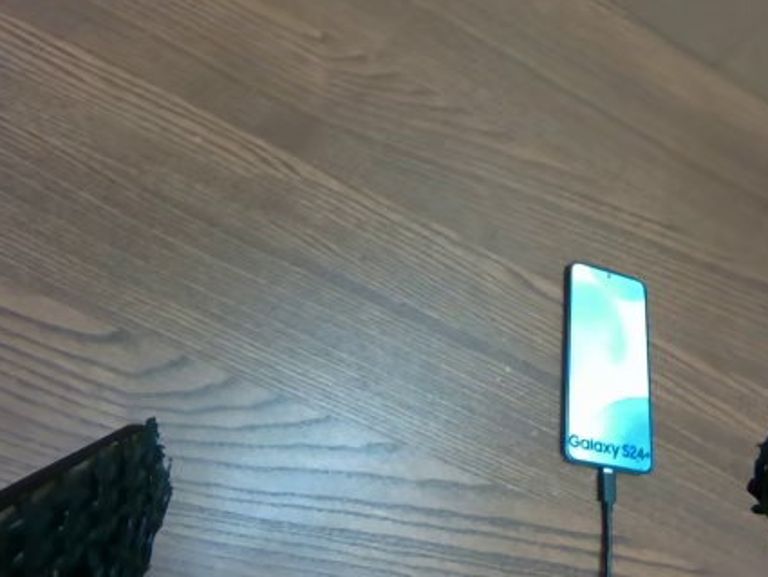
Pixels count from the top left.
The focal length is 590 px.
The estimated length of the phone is 6.0 in.
